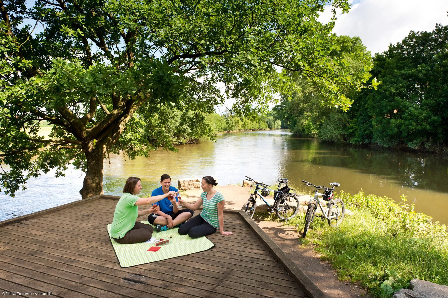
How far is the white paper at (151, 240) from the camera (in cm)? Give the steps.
Edge pixels: (144, 242), (158, 240)
Real size: about 22.2 cm
Size in the image = sqrt((158 - 144)^2 + (242 - 240)^2) = 14 px
Focal length: about 270 px
Depth = focal length * real size / size in the image = 270 * 22.2 / 14 = 428.1 cm
